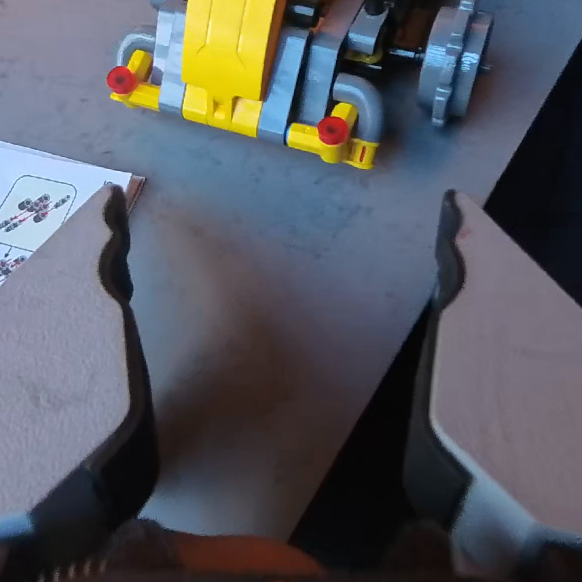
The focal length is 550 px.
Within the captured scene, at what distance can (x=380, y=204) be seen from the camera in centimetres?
16.5

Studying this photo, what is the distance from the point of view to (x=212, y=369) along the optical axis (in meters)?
0.146

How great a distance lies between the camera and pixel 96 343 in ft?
0.280

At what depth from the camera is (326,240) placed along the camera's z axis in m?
0.160

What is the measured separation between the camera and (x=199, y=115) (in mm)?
152

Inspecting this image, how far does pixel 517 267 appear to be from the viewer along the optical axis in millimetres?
101

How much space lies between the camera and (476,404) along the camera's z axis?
77 millimetres

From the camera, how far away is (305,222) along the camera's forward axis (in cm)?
16.3

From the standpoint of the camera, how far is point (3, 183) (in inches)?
6.52
